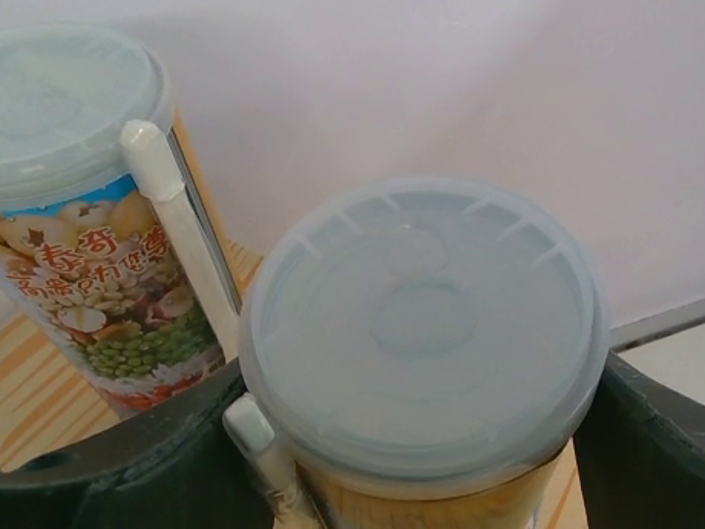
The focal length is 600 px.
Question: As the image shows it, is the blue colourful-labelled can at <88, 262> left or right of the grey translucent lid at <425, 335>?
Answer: left

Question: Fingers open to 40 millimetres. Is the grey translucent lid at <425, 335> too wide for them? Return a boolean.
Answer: true

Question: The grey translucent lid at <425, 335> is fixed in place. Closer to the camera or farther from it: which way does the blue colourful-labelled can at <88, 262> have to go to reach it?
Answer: closer

